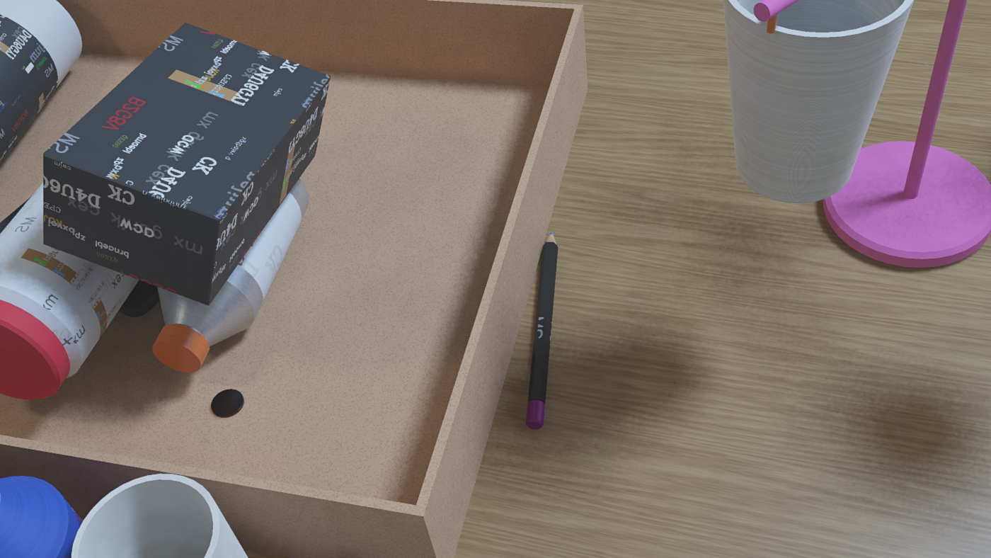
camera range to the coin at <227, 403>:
0.668 metres
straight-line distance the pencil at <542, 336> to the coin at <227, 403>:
0.193 metres
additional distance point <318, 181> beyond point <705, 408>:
0.153 metres
